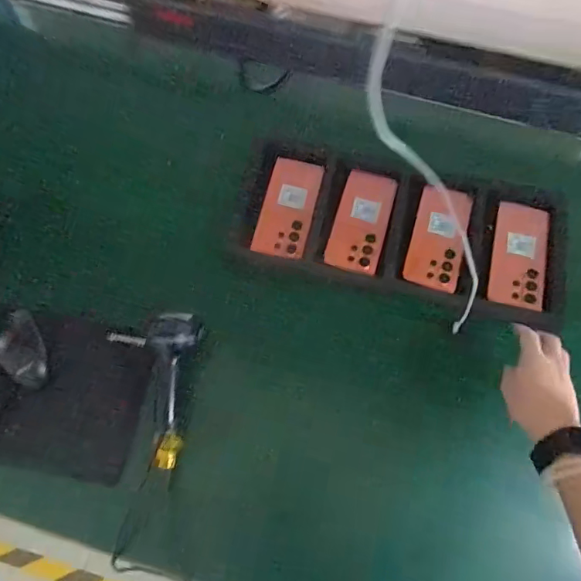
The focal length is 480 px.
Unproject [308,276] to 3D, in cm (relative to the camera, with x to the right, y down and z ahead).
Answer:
(2.6, -2.1, 69.6)

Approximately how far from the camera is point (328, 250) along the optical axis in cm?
69.1

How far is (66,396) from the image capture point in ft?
2.117

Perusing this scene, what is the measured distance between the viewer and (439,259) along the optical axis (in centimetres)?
68.4

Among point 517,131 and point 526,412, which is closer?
point 526,412

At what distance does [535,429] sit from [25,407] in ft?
2.003

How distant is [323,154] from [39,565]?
3.834 ft

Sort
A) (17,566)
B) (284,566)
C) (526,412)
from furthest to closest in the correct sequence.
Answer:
1. (17,566)
2. (284,566)
3. (526,412)

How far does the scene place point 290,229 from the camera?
0.698 metres

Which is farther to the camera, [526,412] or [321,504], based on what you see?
[321,504]

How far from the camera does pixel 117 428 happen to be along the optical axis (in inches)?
26.31

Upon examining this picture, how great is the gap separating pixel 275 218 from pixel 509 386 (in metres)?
0.379

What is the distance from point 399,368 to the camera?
699 mm

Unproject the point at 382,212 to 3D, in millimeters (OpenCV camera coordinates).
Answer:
(137, -117, 714)

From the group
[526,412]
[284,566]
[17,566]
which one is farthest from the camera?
[17,566]

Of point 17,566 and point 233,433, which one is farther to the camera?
point 17,566

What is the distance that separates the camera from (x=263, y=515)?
0.692 meters

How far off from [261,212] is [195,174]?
4.28 inches

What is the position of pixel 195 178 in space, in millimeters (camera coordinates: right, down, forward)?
(-139, -162, 698)

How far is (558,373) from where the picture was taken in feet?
1.715

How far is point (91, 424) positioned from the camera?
658 mm

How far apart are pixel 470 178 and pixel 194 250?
425 mm

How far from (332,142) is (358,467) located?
1.592 ft
